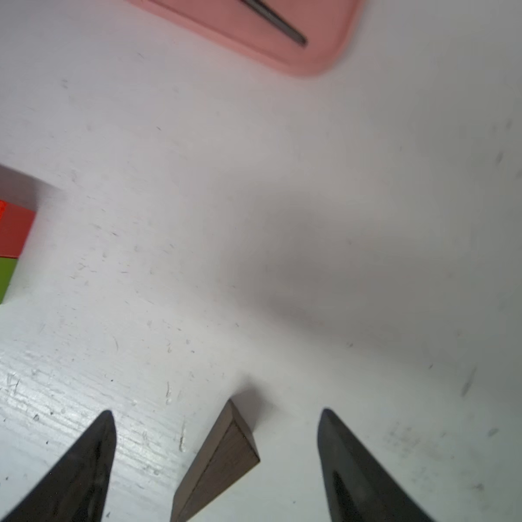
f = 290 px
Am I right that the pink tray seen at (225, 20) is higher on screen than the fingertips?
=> yes
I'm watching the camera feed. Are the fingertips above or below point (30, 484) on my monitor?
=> above
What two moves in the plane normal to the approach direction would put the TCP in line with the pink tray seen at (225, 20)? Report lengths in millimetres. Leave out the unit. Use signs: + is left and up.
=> (-2, 134)
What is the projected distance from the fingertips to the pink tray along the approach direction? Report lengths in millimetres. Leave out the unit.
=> 183
